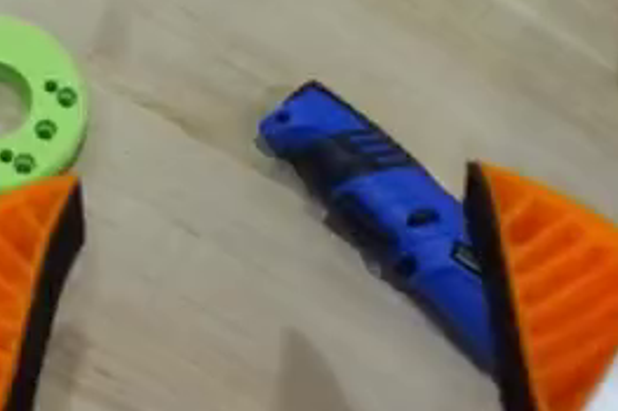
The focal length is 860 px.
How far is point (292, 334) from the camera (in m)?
0.414
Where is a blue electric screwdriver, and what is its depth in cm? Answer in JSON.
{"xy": [391, 207], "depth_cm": 41.5}
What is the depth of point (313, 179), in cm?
43.2
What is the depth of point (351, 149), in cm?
42.0
